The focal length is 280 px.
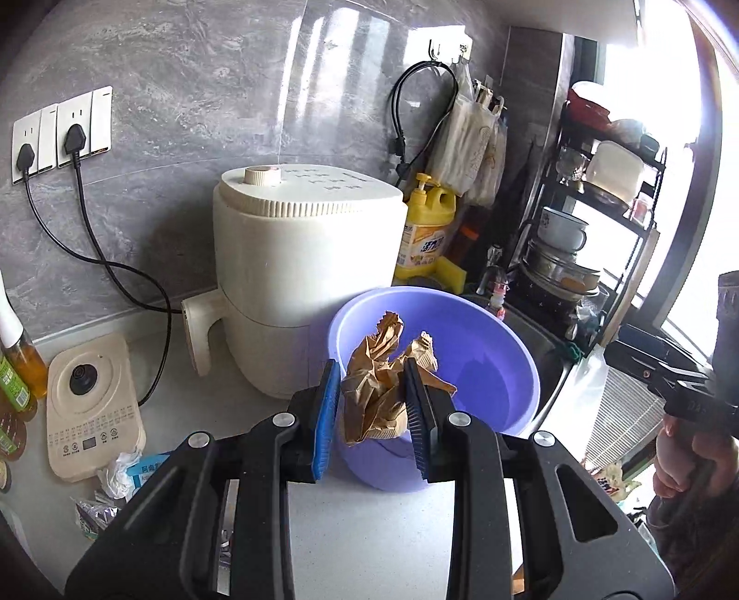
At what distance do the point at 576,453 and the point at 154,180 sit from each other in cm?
74.2

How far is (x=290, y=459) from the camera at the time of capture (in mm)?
65

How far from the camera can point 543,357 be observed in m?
0.521

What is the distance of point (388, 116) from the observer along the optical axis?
459 millimetres

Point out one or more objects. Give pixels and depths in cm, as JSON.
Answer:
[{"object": "bucket", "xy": [517, 369], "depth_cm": 24.5}, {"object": "white cooker", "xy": [305, 277], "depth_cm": 24.4}]

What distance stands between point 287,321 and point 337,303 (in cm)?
5.2

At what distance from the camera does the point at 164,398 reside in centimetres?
29.0

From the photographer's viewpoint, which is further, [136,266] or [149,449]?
[136,266]

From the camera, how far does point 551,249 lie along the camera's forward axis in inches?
23.02

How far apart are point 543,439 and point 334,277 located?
0.222 m

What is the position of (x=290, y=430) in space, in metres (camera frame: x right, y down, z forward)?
(-0.022, 0.038, 0.072)

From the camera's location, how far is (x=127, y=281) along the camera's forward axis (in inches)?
12.39

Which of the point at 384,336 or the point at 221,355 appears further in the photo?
the point at 221,355

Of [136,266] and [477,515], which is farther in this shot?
[136,266]

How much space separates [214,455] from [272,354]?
0.234 m

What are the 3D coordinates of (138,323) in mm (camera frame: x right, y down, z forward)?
(-367, 44, 342)

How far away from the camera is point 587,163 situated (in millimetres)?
470

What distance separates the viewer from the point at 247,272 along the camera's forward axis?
0.793ft
